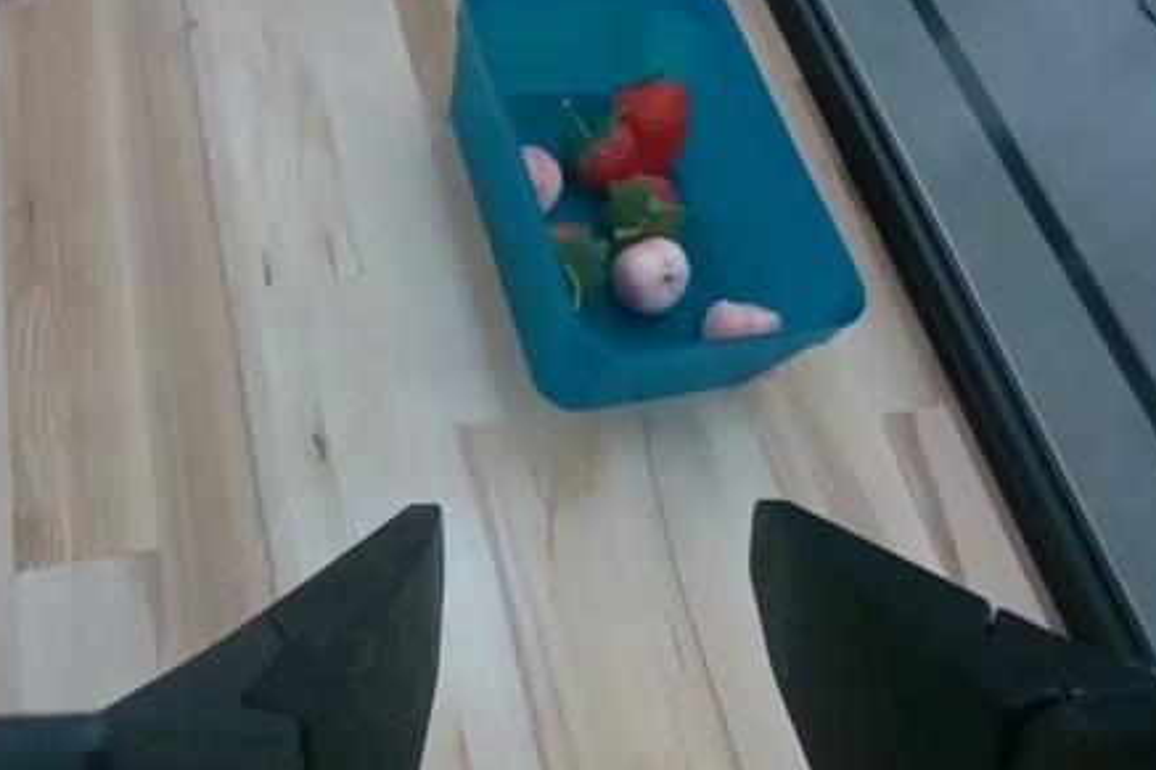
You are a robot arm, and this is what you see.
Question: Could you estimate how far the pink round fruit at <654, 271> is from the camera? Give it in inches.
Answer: 14 inches

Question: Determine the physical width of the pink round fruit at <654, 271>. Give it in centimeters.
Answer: 3 centimeters

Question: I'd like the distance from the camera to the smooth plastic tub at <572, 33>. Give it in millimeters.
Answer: 397 millimeters

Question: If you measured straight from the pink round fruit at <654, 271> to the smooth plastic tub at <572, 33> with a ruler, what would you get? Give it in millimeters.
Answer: 124 millimeters

